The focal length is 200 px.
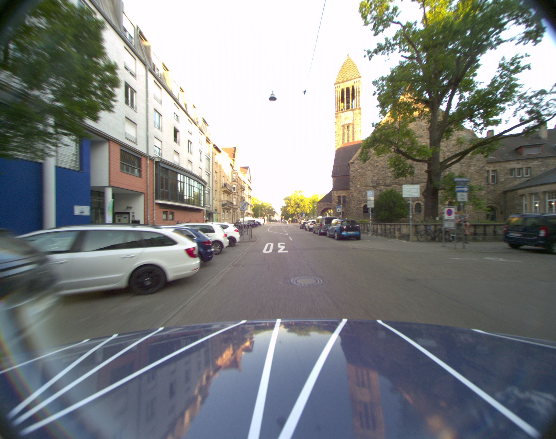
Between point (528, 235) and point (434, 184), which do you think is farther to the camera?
point (434, 184)

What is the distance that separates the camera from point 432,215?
15942 mm

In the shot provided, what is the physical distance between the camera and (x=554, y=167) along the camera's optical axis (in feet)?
78.4

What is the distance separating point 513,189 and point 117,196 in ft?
144

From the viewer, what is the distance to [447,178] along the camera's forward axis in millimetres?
14041

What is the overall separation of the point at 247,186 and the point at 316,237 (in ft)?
203

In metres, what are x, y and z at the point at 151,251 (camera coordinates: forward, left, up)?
(4.21, 2.75, -0.65)

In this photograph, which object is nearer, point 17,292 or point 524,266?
point 17,292

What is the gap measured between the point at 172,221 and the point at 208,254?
18.2m

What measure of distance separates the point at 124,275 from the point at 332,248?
9.73 metres

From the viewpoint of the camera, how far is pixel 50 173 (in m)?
10.5

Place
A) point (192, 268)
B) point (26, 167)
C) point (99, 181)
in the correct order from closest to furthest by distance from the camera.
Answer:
1. point (192, 268)
2. point (26, 167)
3. point (99, 181)

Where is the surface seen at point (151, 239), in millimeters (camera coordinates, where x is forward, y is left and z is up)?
(4289, 2795, -382)

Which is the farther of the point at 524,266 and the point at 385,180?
the point at 385,180

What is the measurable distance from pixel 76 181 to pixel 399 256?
18738 mm

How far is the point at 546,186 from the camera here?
66.3ft

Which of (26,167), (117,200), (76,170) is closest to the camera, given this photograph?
(26,167)

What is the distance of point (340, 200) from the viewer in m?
34.6

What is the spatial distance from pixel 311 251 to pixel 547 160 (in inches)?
1397

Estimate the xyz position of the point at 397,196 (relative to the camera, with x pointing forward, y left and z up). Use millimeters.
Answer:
(26607, -16086, 3444)

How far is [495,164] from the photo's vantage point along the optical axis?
26.1m

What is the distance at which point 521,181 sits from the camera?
25.0 meters

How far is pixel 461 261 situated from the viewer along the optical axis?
295 inches
